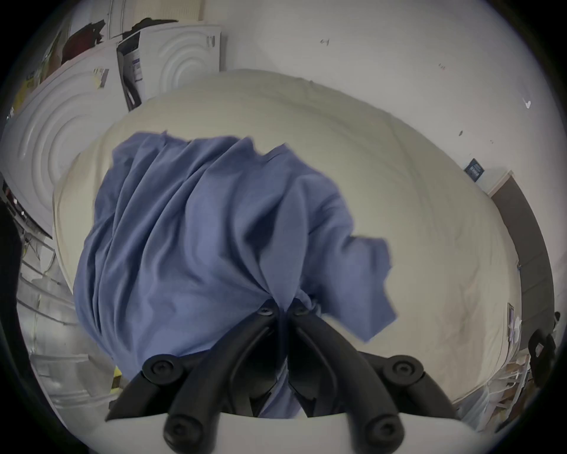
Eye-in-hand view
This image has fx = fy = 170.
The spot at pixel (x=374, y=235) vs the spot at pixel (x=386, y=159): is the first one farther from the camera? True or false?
False
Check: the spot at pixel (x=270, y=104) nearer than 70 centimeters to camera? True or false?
True
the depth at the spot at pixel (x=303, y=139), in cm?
30 centimeters
